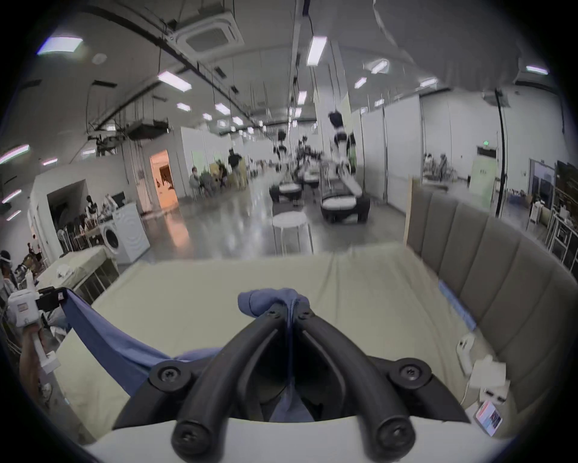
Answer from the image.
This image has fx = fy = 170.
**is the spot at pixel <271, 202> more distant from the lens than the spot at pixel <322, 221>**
Yes

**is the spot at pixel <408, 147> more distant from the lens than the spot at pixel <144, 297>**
Yes

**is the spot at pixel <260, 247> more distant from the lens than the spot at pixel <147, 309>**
Yes

